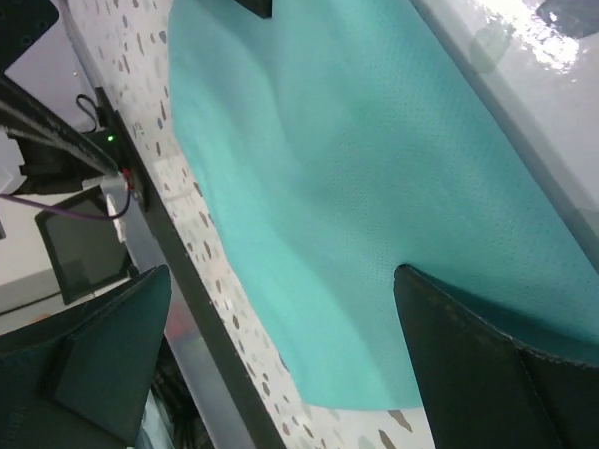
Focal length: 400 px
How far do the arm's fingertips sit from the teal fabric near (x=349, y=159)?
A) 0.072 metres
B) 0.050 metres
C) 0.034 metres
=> B
